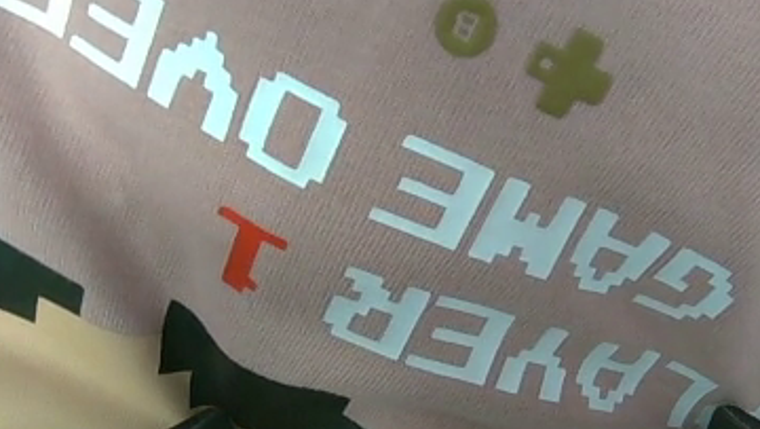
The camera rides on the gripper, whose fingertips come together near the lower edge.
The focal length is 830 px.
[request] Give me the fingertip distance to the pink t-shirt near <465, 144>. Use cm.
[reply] Approx. 5.7cm
